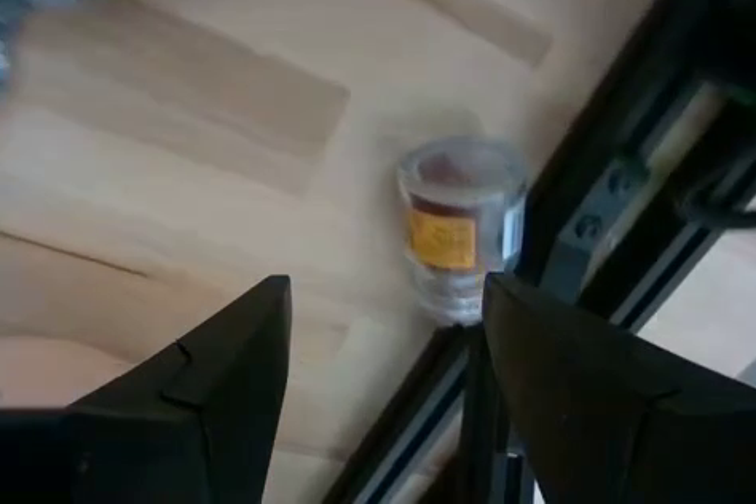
How far is it from the fingertips to the small jar near [461, 233]?
(a) 17.5 cm
(b) 6.5 cm
(c) 10.7 cm
b
